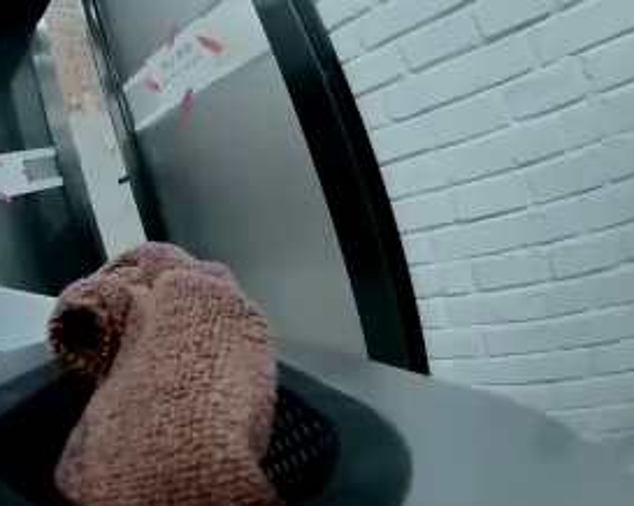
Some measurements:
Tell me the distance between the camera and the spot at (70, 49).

Roughly 169.0 cm.

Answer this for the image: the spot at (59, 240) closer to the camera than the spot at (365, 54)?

Nope.

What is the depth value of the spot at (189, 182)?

Roughly 110.5 cm.

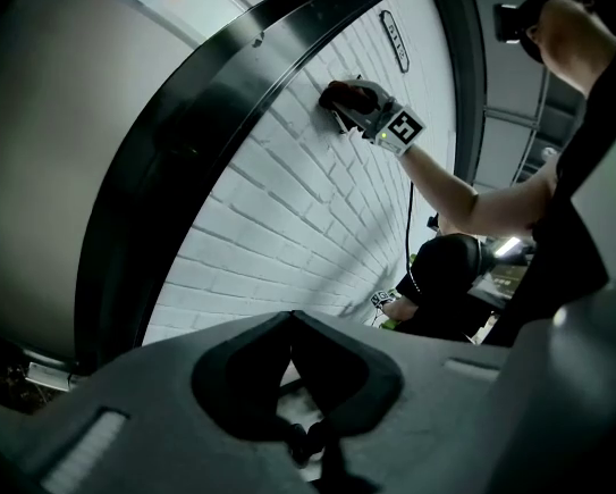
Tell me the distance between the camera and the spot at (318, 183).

Roughly 41.7 cm.

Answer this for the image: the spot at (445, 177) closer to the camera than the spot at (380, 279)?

Yep.

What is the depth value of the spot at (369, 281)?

Roughly 107.4 cm.

